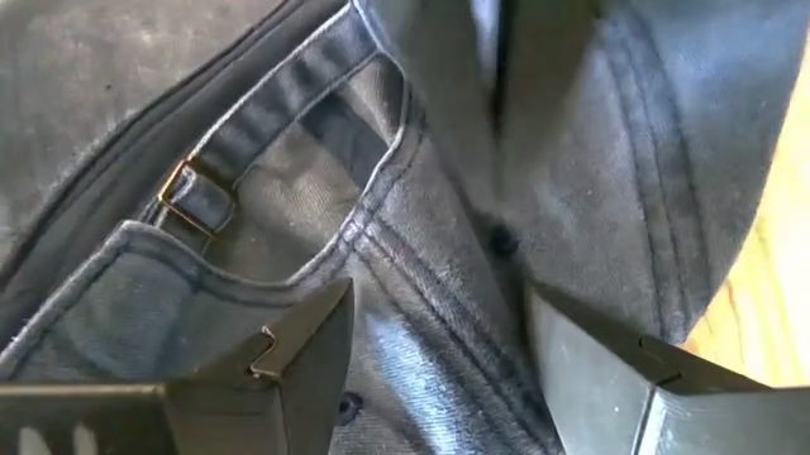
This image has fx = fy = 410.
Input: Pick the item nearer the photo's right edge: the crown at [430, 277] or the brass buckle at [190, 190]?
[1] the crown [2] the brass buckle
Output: [1] the crown
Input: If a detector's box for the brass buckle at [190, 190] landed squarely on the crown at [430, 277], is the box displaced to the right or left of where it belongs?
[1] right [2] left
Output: [1] right
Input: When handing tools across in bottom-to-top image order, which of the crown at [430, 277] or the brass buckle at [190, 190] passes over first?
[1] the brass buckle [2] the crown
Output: [2] the crown
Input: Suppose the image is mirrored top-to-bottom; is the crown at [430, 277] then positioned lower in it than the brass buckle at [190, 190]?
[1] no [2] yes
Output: [1] no
